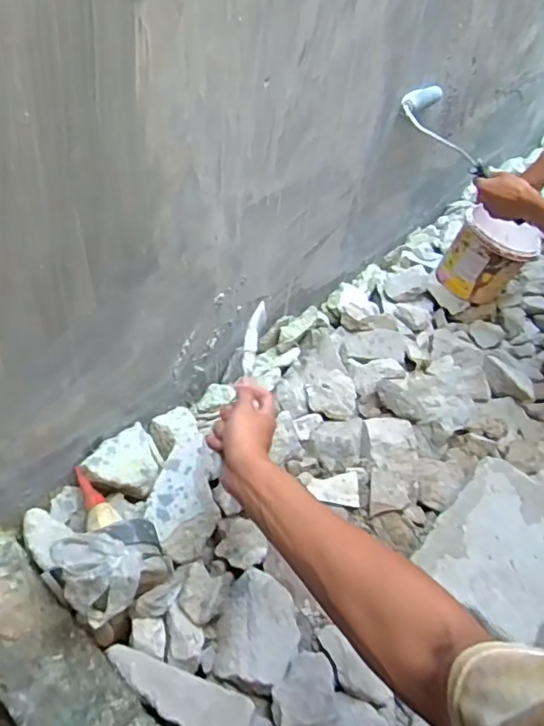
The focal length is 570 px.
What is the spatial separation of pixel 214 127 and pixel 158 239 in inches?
6.28

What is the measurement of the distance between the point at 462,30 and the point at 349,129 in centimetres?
38.0

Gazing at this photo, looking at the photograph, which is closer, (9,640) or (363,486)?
(9,640)

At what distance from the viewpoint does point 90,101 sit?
1.711 feet

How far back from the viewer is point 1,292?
56.9 cm

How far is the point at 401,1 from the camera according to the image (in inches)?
34.11

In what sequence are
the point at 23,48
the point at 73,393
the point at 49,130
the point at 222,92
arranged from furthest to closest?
1. the point at 73,393
2. the point at 222,92
3. the point at 49,130
4. the point at 23,48

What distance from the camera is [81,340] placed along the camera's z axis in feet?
2.304

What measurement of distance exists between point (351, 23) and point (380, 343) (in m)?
0.607

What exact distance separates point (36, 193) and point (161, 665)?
0.554 m

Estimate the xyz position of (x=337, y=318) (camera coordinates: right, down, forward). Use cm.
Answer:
(13.4, -9.8, 120.3)

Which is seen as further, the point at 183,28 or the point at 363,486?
the point at 363,486

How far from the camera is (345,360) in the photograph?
3.810ft

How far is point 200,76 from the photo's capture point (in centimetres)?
61.6

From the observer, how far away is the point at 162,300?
0.790 m

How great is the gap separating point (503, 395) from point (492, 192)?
1.311 ft

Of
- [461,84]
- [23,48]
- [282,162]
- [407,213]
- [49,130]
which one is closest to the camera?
[23,48]

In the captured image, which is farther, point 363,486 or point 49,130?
point 363,486

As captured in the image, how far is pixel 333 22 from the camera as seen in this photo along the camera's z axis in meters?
0.756

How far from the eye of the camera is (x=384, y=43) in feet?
2.946

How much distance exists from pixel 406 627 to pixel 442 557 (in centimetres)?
32.1

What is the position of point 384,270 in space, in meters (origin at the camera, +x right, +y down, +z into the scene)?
(0.267, -0.227, 1.361)

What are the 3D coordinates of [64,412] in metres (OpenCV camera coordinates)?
(-0.279, 0.063, 0.754)
